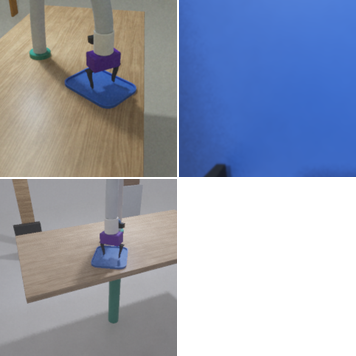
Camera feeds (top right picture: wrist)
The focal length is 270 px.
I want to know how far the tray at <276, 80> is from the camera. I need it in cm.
13.5

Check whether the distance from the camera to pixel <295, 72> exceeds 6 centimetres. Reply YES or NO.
YES

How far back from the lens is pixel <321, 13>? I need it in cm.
12.5

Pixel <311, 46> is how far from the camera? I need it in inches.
5.1

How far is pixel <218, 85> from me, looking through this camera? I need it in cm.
14.0

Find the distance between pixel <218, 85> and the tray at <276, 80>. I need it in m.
0.028

